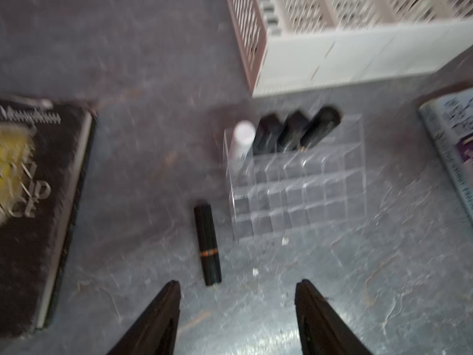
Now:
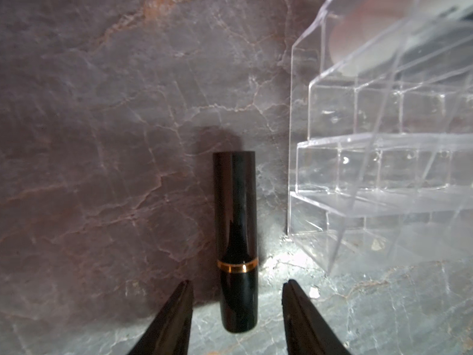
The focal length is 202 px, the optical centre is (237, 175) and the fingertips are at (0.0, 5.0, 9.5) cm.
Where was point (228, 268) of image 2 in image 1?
[203, 254]
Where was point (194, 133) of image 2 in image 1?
[186, 201]
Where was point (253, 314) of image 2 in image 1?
[218, 275]
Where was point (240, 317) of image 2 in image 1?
[211, 277]
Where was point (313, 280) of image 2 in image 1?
[253, 264]
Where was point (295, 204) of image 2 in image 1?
[235, 225]
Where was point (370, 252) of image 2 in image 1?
[282, 246]
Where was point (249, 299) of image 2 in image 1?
[215, 268]
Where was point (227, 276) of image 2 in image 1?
[203, 258]
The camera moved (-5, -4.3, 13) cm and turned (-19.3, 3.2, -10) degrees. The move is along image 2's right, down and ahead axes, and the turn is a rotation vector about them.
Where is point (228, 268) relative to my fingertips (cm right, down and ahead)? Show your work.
Same point in image 1: (203, 254)
Lens distortion: small
Corrected for the turn = (203, 254) rotated by (19.3, -3.2, 10) degrees = (187, 176)
Shift in y = 176 − 268 = -92 px
Pixels from centre = 176 − 175 = 1 px
Depth = (focal length × move down − pixels from centre × move ahead) / shift = (202 × (-4.3) − 1 × 13) / (-92) = (-868.6 − 13) / (-92) = -881.6 / (-92) = 9.6 cm
Right of the camera ≈ -0.4 cm
Down from the camera ≈ 4.1 cm
Offset = (right, down, depth) − fingertips = (-0.4, 4.1, 9.6) − (0.0, 5.0, 9.5) = (-0.4, -0.9, 0.1) cm
Between the fingers? yes
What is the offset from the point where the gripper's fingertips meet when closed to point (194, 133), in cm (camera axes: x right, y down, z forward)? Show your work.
Same point in image 1: (186, 201)
Lens distortion: small, but non-square pixels can throw off triangulation
Depth by eye ≈ 9.8 cm
Right of the camera = (x − centre x) × depth / focal length = (194 − 237) × 9.8 / 202 = -2.1 cm
Down from the camera = (y − centre y) × depth / focal length = (133 − 175) × 9.8 / 202 = -2.0 cm
Offset = (right, down, depth) − fingertips = (-2.1, -2.0, 9.8) − (0.0, 5.0, 9.5) = (-2.1, -7.0, 0.3) cm
Between the fingers? no
